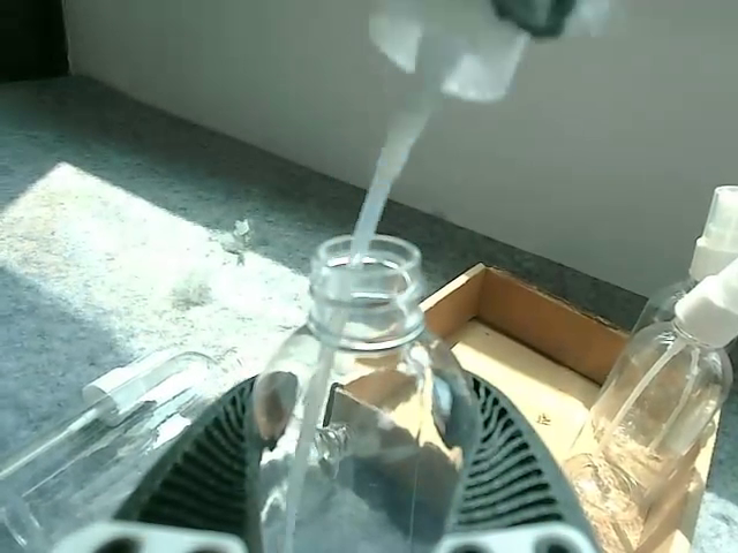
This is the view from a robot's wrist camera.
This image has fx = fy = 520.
[request] What's the camera's distance to the surface at (695,204) (cm)?
[reply] 39.0
[request] How far is the surface at (63,371) from the surface at (78,63) (cm)?
[reply] 54.1
[request] what is distance of the surface at (258,522) to the camera
Report lengths in cm.
[reply] 8.4
[request] What's the distance from my viewpoint to the surface at (30,408) (cm)?
[reply] 24.4
[request] Give me the range from the camera to the surface at (63,371). Report lengths in cm.
[reply] 26.6
